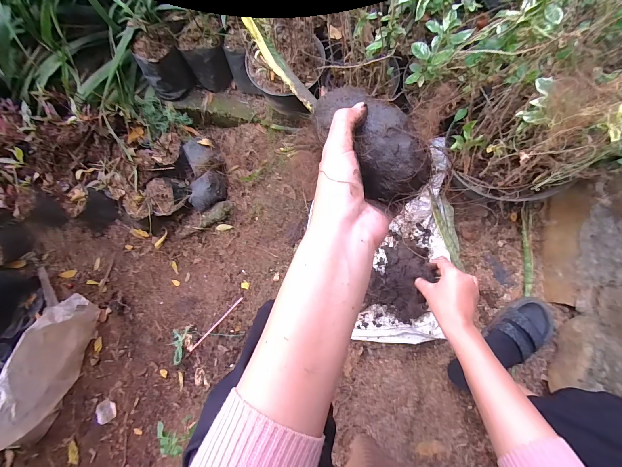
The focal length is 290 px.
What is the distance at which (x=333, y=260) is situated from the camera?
0.189 meters

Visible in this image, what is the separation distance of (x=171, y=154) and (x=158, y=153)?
0.129ft

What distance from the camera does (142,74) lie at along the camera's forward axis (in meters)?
0.857

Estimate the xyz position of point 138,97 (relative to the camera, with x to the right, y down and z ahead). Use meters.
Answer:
(-0.528, -0.417, 0.886)

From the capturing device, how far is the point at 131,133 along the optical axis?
35.78 inches

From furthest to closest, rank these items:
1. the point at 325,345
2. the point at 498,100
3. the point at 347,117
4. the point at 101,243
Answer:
the point at 101,243 → the point at 498,100 → the point at 347,117 → the point at 325,345

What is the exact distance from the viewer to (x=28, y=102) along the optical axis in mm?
865

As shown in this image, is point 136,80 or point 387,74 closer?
point 387,74

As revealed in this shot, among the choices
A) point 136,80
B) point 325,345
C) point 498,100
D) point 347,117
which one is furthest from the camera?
point 136,80

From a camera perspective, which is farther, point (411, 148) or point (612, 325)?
point (612, 325)

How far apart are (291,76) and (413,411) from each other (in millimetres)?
714

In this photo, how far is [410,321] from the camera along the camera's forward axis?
0.678 meters

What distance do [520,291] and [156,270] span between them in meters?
1.097

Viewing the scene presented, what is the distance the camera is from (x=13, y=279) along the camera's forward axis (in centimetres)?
99.5

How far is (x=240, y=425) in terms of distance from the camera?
17.6cm

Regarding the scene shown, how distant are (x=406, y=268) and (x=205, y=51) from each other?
2.531 ft

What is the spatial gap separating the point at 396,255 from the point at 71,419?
1166 millimetres

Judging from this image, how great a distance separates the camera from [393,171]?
0.743 feet

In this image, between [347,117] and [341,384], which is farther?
[341,384]

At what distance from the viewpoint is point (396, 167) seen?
224mm

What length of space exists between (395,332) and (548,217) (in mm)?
477

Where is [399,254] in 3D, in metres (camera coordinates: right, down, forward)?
(0.220, 0.053, 0.717)

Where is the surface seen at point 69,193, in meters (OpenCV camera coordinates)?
(-0.779, -0.130, 0.934)
